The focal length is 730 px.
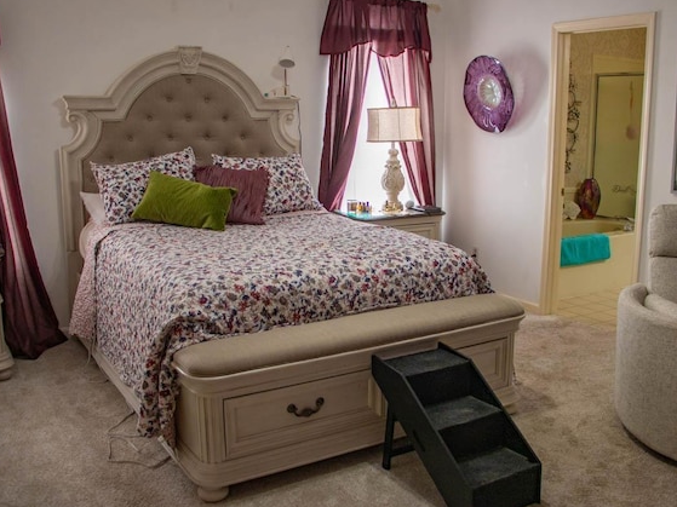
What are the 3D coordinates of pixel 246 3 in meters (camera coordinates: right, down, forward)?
(-0.60, -1.63, 4.71)

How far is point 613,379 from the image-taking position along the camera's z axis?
3.74 metres

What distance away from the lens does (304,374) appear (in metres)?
2.73

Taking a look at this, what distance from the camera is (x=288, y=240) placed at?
140 inches

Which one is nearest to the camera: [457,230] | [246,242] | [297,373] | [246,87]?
[297,373]

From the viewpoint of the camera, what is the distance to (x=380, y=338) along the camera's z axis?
2.87m

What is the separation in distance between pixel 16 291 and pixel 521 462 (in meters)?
2.95

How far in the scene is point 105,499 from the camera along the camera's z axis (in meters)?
2.65

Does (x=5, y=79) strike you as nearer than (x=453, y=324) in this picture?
No

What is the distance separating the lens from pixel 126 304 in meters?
3.25

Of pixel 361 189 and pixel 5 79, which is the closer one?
pixel 5 79

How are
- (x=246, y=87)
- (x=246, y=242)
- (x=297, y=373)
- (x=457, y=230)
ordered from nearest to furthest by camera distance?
(x=297, y=373) < (x=246, y=242) < (x=246, y=87) < (x=457, y=230)

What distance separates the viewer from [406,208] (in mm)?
5291

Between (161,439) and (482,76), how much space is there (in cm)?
348

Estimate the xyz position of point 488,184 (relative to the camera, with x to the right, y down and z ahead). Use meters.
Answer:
(1.11, -0.51, 5.32)

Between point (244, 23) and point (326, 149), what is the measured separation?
0.99m

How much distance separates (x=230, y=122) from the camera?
15.4ft

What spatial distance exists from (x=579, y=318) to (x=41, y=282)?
342 cm

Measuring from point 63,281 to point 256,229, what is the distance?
1.36m

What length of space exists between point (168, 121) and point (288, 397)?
240 cm

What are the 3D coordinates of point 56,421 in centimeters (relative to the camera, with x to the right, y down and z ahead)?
(-127, 76, 332)

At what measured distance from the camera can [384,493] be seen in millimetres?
2675

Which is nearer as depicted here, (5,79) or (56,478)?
(56,478)
